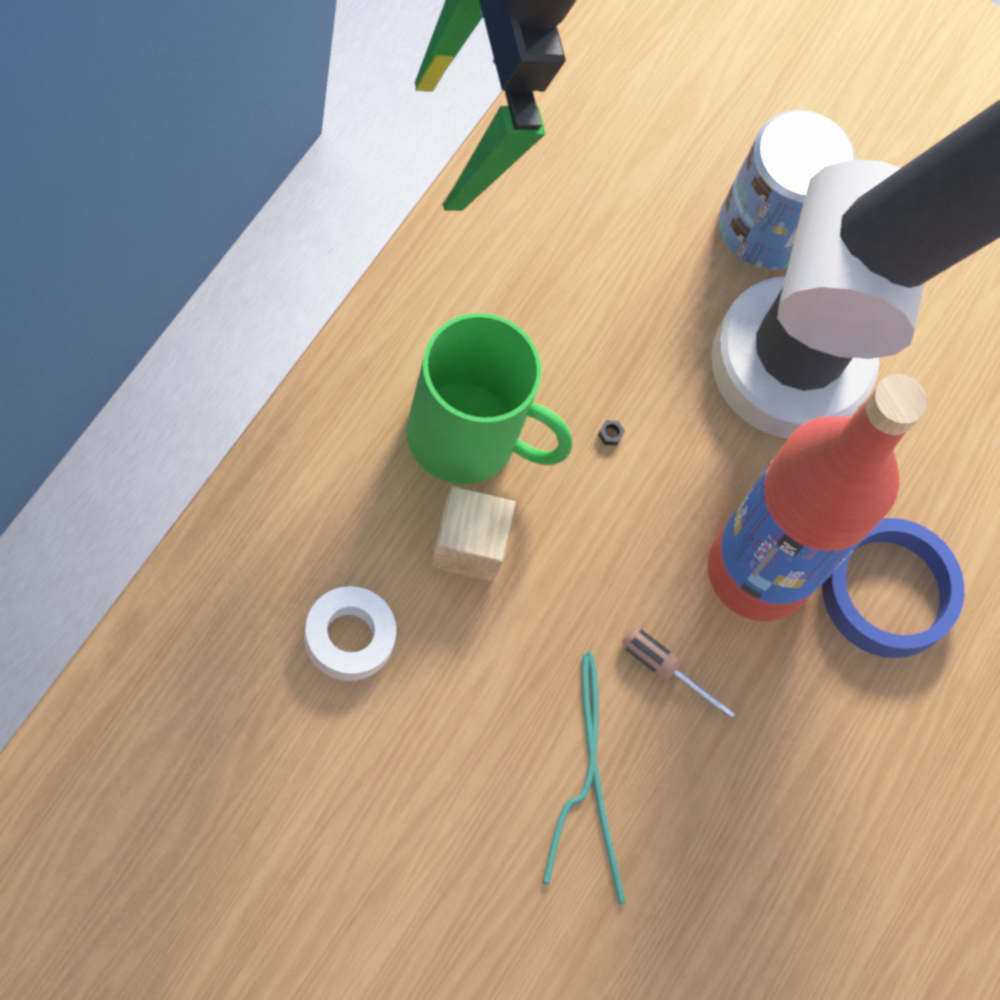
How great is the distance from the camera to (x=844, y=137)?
140.1 cm

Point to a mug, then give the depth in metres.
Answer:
(482, 385), 1.405 metres

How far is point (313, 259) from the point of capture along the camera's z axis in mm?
2342

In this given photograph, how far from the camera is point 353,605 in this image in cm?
132.4

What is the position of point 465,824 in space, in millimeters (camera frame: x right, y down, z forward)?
(-23, 212, 1302)

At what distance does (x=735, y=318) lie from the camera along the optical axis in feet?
4.669

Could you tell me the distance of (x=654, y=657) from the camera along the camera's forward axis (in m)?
1.343

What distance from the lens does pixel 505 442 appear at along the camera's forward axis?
1333 millimetres

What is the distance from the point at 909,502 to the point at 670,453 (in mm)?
177

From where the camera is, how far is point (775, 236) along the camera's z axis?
143.0 cm

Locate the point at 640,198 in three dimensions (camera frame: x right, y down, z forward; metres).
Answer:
(0.105, -0.225, 1.487)

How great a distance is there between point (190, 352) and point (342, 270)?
0.207 metres

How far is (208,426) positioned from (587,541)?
955 mm

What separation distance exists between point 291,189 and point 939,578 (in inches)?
46.96

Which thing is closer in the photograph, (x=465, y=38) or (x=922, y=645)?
(x=465, y=38)

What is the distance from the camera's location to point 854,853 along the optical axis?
133.3cm

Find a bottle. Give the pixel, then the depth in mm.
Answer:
[814,504], 1201 mm

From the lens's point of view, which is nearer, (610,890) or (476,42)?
(610,890)
